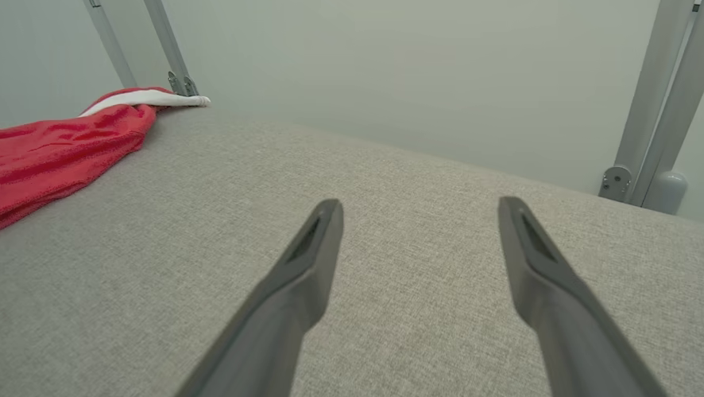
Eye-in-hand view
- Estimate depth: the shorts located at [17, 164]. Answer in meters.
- Roughly 0.355 m from the viewpoint.
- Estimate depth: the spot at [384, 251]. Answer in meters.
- Roughly 0.256 m from the viewpoint.
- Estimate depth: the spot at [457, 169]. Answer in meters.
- Roughly 0.348 m from the viewpoint.
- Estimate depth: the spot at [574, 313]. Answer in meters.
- Roughly 0.071 m from the viewpoint.
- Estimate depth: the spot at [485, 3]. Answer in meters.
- Roughly 0.496 m from the viewpoint.
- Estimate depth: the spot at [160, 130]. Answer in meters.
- Roughly 0.472 m from the viewpoint.
